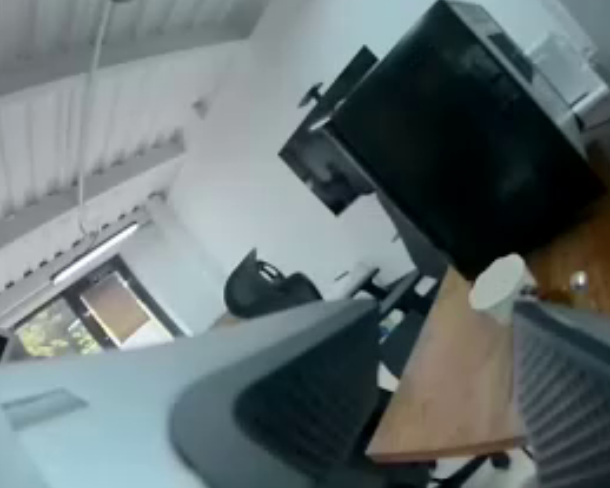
Would point (151,128) be more than 8 m from the camera in this shot? Yes or no?
Answer:
no
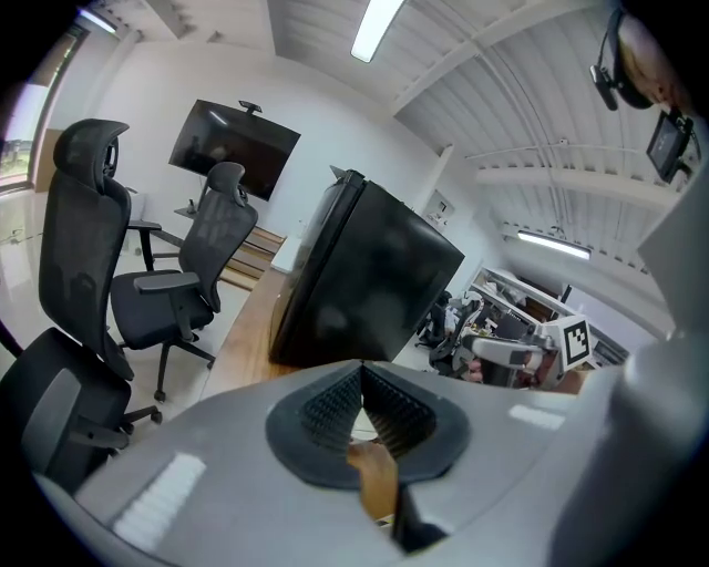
Would point (311,197) be more than 4 m from the camera in this shot? Yes or no?
Answer:
no
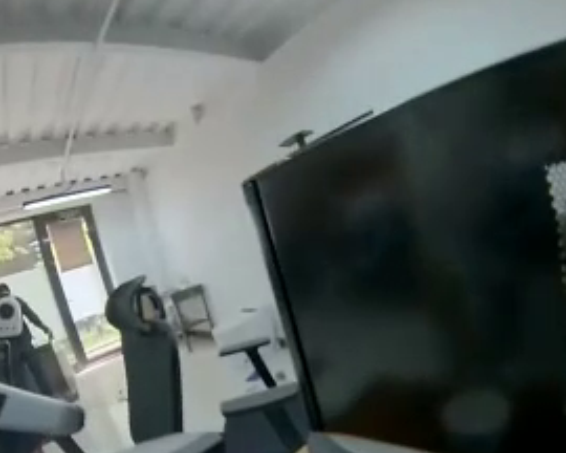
Would point (110,233) be more than 3 m from the camera in this shot? Yes or no?
Answer:
yes
